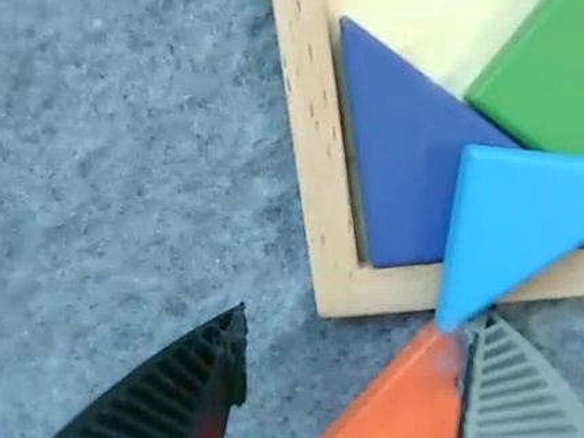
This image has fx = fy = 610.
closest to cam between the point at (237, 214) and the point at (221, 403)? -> The point at (221, 403).
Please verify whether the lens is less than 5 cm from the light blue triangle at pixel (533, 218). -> No.
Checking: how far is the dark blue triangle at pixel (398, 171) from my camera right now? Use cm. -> ~11.6 cm.
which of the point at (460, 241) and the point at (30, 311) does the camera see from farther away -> The point at (30, 311).
